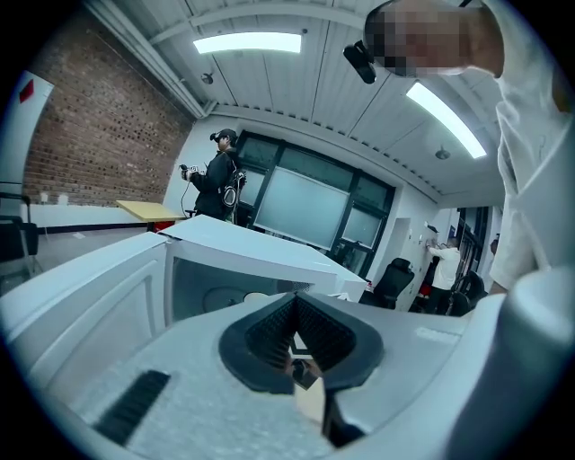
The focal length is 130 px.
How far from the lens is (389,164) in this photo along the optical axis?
2.124 m

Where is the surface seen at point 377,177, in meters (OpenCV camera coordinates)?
(1.842, -1.097, 2.467)

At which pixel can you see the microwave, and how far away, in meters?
[251,256], 0.221 meters

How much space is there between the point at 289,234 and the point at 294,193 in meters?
0.806

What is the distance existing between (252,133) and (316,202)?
2037mm

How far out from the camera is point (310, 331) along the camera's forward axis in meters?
0.084

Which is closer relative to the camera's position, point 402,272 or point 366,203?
point 402,272

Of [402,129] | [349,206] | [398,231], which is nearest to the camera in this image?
[402,129]

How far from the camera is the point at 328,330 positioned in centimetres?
7.0

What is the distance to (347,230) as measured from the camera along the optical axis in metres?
2.613

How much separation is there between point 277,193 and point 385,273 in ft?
7.697

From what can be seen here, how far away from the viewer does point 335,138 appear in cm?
211.4

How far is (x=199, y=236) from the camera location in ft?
0.702

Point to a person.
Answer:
[218,174]

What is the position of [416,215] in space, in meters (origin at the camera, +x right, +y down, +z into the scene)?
(2.666, -0.302, 2.250)

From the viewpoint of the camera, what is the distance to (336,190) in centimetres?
256.0

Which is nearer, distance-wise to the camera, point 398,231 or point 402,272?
point 402,272

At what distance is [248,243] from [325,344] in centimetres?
25.5

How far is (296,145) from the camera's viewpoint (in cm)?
251.7
